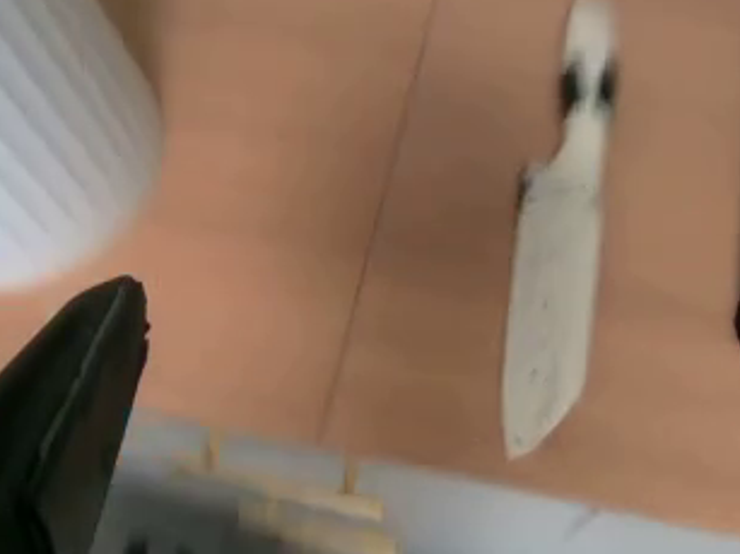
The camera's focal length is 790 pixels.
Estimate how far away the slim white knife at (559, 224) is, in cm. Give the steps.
Actual size ≈ 4.3 cm
Endpoints: (520, 221), (601, 229)
Apparent size = √((601 − 520)² + (229 − 221)²) = 81 px
Depth = focal length × actual size / apparent size = 790 × 4.3 / 81 = 41.9 cm
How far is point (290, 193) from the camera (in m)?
0.453
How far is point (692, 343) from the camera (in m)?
0.412
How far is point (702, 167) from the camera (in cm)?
44.8
